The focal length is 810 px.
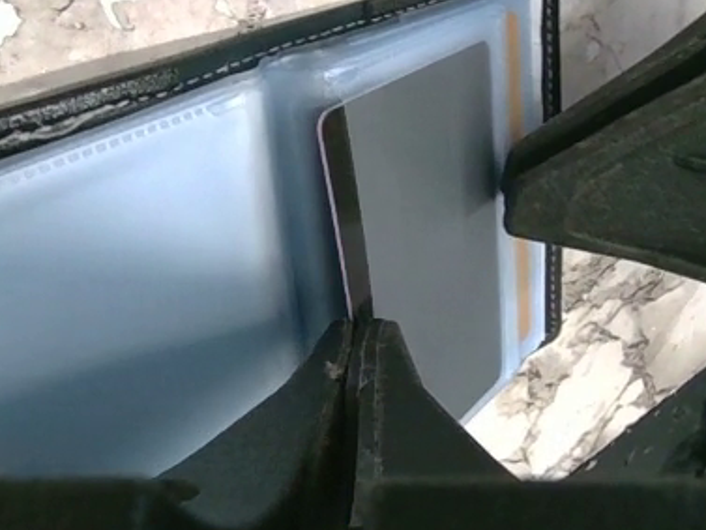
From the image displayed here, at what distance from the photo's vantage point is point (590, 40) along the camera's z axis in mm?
206

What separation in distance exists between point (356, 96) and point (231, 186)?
0.028m

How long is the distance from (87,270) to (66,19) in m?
0.036

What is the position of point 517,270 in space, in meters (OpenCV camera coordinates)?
(0.041, 0.001, 0.202)

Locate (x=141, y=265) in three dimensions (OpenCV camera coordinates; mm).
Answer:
(-33, 0, 129)

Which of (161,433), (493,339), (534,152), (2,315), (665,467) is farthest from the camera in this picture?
(665,467)

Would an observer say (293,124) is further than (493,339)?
No

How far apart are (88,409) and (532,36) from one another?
0.396 feet

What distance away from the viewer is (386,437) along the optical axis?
0.295 ft

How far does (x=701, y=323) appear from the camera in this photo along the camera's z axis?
32.9 cm

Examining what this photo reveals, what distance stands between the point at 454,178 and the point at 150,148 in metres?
0.069

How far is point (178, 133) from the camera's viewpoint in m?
0.127

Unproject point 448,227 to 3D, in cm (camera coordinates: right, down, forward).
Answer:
(2.1, -0.8, 17.4)

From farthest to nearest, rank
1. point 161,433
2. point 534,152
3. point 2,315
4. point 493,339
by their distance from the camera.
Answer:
point 493,339, point 534,152, point 161,433, point 2,315

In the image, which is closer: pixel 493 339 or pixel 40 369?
pixel 40 369

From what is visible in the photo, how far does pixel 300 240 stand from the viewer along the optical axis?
14.9cm

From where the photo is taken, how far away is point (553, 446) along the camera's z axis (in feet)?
0.887

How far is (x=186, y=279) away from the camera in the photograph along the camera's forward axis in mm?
135

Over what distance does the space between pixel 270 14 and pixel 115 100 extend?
0.033 m

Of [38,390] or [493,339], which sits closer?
[38,390]

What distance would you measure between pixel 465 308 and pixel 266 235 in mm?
61

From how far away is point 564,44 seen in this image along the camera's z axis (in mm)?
199

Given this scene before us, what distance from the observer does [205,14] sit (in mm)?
131
